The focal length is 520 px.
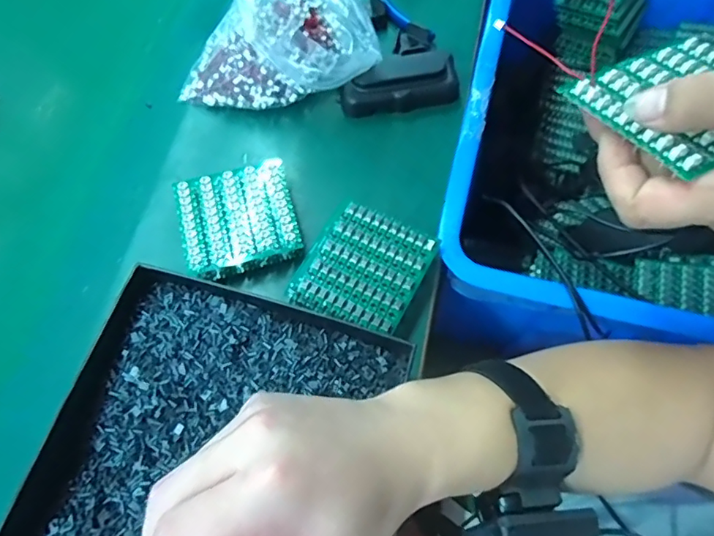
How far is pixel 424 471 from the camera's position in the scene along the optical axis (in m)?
0.233

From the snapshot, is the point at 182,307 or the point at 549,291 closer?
the point at 182,307

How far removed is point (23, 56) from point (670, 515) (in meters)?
1.088

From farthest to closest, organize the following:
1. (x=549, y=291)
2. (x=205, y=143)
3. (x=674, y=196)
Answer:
(x=205, y=143)
(x=549, y=291)
(x=674, y=196)

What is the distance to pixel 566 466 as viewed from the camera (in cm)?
26.0

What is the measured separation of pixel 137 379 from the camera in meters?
0.315

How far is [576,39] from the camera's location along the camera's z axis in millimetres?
718

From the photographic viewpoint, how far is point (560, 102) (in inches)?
28.98

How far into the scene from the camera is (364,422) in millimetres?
238

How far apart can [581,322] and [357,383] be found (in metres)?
0.179

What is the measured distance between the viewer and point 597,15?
0.673 m

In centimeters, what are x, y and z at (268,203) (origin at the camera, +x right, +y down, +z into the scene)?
(-6.9, -5.0, 40.9)

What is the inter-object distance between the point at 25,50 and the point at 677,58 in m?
0.984

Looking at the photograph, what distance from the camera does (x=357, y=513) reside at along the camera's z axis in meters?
0.206

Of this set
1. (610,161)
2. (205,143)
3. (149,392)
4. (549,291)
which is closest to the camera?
(610,161)

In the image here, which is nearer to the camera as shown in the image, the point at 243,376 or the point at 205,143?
the point at 243,376

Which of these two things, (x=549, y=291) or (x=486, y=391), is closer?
(x=486, y=391)

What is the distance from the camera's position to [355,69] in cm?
43.6

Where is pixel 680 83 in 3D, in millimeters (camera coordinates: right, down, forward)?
(135, -77, 216)

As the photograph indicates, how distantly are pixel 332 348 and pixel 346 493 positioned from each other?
0.405ft

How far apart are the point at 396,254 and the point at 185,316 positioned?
0.520ft

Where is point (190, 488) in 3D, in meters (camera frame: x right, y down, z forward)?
(-0.066, 0.088, 0.207)

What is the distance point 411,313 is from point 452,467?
6.78 inches
